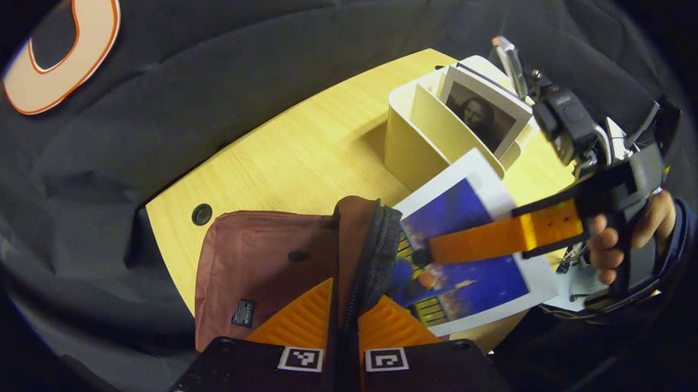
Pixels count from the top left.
Tell me the distance between the camera and the bench @ 301,154. Use a full sentence.
In this image, the depth of the bench @ 301,154 is roughly 0.521 meters.
the depth at the bookshelf @ 417,131? Use a full sentence.
Along the camera's viewing axis, the bookshelf @ 417,131 is 0.335 meters out.
How distant is the spot at 398,194 from the schoolbag @ 263,267? Use a full sentence.
A straight line from the schoolbag @ 263,267 to the spot at 398,194 would be 0.295 meters long.
Depth to the spot at 304,192, please. Use a full sentence.
The spot at 304,192 lies at roughly 0.476 meters from the camera.
Need to know if the schoolbag @ 263,267 is further from the camera than the spot at 398,194. (yes/no)
no
The spot at 271,43 closer than 0.2 meters to the lens? (yes/no)
no
Work out how far the bench @ 301,154 is from the bookshelf @ 417,131. Use a full sentence.
A straight line from the bench @ 301,154 to the bookshelf @ 417,131 would be 0.278 meters long.
Work out how far the spot at 174,228 is from the camera's viewpoint. Use a full sentence.
Relative to the camera, the spot at 174,228 sits at a depth of 0.432 meters.
